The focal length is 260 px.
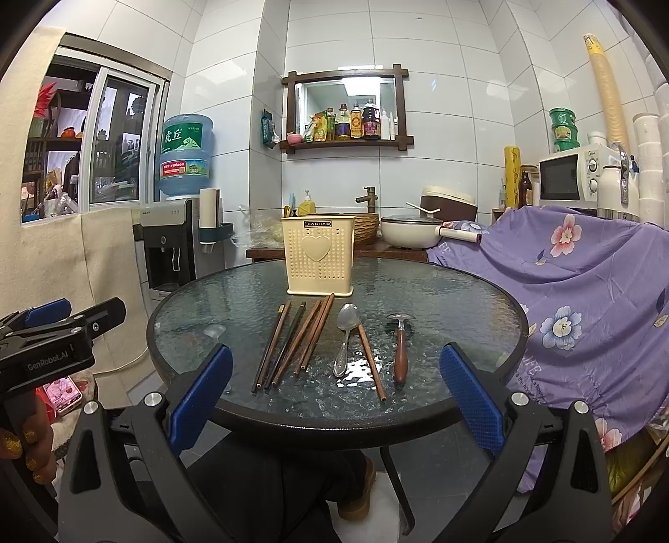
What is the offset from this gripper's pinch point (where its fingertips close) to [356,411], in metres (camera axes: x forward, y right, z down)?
(0.077, 0.019, 0.092)

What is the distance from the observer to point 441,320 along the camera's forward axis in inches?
15.23

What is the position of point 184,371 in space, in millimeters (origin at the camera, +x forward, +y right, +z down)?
(251, -177, 121)

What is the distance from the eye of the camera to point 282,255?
1.110 metres

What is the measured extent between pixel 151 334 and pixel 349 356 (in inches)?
12.23

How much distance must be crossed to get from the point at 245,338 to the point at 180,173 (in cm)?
96.1

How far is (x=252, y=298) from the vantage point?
508 mm

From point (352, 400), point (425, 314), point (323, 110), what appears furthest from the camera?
point (323, 110)

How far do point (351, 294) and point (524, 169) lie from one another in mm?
1233

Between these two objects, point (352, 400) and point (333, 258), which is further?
point (333, 258)

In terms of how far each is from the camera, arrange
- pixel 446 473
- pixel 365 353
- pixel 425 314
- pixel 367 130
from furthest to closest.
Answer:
pixel 367 130 → pixel 446 473 → pixel 425 314 → pixel 365 353

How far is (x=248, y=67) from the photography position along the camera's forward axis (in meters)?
0.977

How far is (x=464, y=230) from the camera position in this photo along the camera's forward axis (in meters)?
0.940

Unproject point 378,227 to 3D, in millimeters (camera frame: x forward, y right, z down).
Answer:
(1203, 210, -199)

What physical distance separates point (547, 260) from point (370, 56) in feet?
4.956

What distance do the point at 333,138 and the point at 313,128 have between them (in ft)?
0.441

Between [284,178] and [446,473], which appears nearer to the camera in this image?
[446,473]

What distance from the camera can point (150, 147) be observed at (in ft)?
3.217

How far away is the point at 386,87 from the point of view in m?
1.257

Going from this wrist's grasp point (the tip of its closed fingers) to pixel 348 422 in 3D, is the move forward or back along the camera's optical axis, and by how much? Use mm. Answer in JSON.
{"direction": "forward", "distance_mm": 60}

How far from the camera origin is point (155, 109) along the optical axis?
3.022 ft

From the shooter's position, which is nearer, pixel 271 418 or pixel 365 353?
pixel 271 418

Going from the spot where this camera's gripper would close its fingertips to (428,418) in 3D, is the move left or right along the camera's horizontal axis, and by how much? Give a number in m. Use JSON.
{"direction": "right", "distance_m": 0.081}

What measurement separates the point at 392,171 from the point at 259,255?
87.5 cm

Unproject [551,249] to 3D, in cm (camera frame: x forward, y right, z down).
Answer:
(67.7, 77.9, -6.9)

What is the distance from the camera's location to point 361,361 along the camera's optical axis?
28.7 centimetres

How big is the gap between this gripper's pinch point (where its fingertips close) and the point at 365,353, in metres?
0.186
